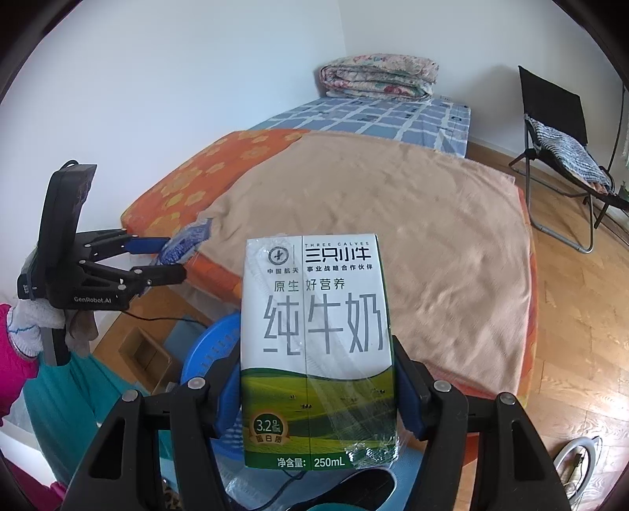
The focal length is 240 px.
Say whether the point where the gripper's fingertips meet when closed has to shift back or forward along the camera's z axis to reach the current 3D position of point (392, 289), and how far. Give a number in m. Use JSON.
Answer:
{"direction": "forward", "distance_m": 0.194}

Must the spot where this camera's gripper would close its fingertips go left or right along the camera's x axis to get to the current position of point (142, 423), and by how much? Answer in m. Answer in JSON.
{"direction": "left", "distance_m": 0.059}

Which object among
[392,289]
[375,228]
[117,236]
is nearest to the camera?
[117,236]

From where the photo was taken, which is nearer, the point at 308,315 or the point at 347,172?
the point at 308,315

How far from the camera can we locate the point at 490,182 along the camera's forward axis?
1.452 feet

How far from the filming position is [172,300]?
30.40 inches

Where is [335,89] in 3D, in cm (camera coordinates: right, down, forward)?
(11.7, -120.7, 124.5)

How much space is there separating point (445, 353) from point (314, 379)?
241 mm

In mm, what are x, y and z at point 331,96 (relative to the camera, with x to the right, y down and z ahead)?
(98, -1180, 1299)

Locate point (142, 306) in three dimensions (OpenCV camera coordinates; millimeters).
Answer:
(-699, 134, 775)

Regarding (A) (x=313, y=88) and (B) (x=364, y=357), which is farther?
(A) (x=313, y=88)

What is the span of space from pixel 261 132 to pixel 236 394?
1.02 m

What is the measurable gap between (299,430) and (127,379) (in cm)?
69.3

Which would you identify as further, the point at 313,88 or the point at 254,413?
the point at 313,88

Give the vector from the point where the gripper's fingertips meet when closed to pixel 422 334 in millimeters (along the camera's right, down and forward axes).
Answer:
(133, 41, 151)

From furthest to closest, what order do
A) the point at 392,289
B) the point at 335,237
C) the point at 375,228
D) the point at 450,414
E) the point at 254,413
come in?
1. the point at 375,228
2. the point at 392,289
3. the point at 335,237
4. the point at 254,413
5. the point at 450,414

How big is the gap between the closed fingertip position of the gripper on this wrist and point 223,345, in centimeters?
34.8

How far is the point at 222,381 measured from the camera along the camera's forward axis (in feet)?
0.26

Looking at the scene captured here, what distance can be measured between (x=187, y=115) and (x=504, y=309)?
1172 millimetres

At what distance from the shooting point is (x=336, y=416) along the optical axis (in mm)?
84

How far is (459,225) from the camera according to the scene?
372mm

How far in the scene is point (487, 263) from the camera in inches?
12.56

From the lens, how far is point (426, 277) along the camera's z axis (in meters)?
0.32

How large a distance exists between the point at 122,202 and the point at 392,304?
3.142ft

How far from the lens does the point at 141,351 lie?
1.996 feet

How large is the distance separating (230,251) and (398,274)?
0.929 feet

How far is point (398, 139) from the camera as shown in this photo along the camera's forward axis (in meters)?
0.70
